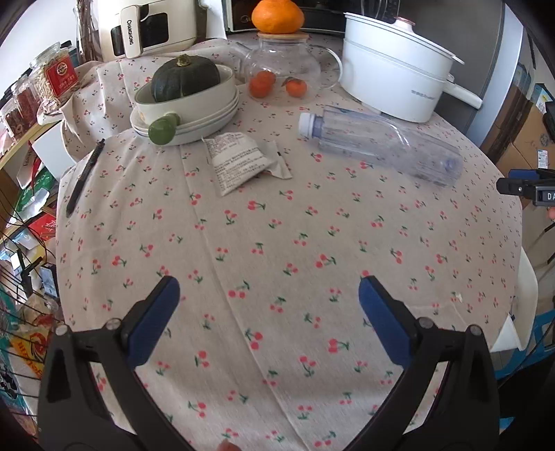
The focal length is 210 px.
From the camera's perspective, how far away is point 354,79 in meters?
0.306

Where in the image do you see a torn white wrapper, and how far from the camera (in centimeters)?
(239, 163), 22.0 centimeters

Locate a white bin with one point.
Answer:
[521, 312]

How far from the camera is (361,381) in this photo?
0.118 metres

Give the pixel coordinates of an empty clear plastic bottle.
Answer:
(381, 146)

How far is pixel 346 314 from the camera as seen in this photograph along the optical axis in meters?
0.153

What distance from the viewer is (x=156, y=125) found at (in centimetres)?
18.8

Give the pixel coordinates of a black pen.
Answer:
(83, 173)

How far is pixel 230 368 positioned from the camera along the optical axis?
12.6 cm

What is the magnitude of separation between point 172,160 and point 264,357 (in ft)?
0.809

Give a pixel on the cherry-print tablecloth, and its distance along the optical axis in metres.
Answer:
(277, 243), 0.190 metres

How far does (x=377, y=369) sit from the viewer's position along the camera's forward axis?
123mm

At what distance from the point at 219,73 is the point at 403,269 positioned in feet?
1.142

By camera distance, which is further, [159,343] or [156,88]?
[156,88]

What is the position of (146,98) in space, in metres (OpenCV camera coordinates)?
(-0.170, -0.167, 0.228)

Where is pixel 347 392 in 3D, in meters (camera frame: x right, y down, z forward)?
(0.060, 0.133, 0.113)

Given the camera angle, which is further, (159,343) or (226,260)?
(226,260)

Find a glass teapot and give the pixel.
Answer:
[284,70]

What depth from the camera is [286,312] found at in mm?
155

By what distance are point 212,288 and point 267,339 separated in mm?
61

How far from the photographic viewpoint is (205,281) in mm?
168

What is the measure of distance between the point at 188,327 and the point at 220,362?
0.122 feet

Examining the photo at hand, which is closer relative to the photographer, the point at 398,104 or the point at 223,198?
the point at 223,198
